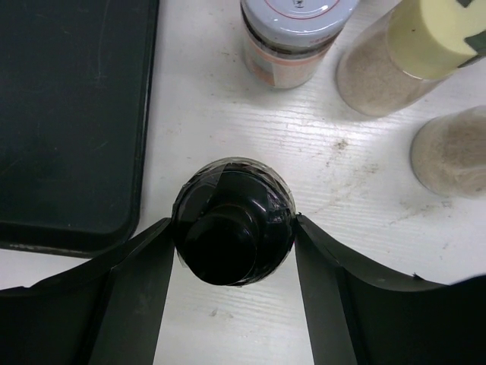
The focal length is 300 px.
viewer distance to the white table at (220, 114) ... 9.5 inches
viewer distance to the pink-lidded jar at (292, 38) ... 5.8 inches
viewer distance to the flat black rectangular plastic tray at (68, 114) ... 9.5 inches
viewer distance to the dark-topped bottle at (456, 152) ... 7.3 inches
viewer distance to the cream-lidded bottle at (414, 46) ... 5.6 inches
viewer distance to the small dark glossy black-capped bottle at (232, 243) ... 4.2 inches
